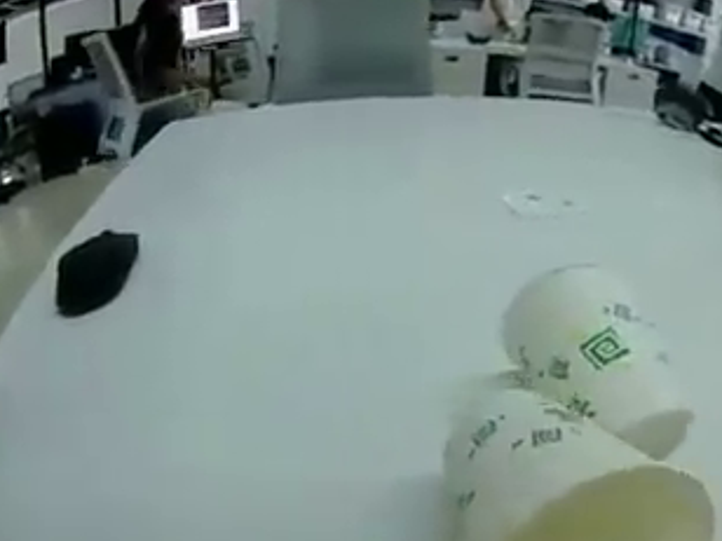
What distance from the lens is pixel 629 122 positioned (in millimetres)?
855

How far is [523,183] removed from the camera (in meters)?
0.52

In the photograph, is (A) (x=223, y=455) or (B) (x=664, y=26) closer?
(A) (x=223, y=455)

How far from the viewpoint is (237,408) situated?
253 mm

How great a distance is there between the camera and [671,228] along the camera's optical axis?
425mm

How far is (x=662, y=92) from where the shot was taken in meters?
0.89

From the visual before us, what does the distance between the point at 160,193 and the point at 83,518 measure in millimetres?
431

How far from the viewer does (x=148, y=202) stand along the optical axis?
1.768 feet

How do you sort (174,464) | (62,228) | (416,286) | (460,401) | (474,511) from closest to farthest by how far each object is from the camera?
(474,511) < (174,464) < (460,401) < (416,286) < (62,228)

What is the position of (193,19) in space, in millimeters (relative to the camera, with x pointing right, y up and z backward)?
(-934, 1314, -2263)

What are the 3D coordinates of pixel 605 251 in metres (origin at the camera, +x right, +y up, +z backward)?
(0.203, 0.020, -0.379)

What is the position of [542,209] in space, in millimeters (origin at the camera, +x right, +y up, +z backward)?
(171, 62, -452)

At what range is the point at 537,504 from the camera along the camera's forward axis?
0.10m

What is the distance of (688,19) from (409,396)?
5.90m

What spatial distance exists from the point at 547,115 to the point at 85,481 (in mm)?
887

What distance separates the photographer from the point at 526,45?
258.3 centimetres

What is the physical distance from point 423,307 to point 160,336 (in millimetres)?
178

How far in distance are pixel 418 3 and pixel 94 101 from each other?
2.65 metres

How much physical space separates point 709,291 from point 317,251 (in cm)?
31.7

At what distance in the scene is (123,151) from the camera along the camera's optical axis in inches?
70.40

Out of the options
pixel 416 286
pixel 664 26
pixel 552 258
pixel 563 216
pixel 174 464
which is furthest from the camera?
pixel 664 26

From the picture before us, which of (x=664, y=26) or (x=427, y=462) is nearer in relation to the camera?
(x=427, y=462)

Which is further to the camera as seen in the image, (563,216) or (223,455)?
(563,216)
